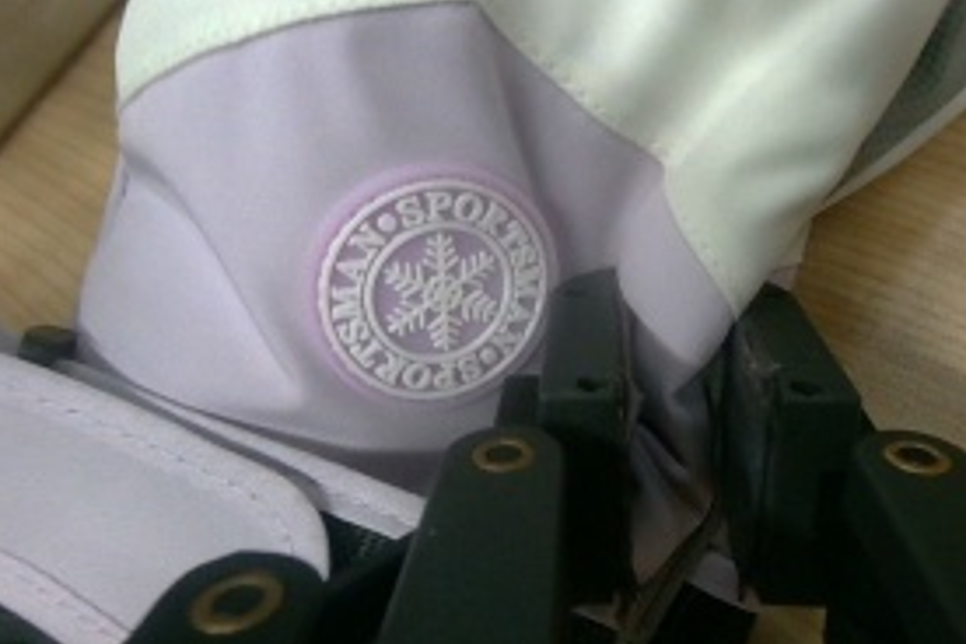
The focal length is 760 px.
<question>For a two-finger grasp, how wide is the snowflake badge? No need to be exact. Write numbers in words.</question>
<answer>Twenty-four millimetres.</answer>
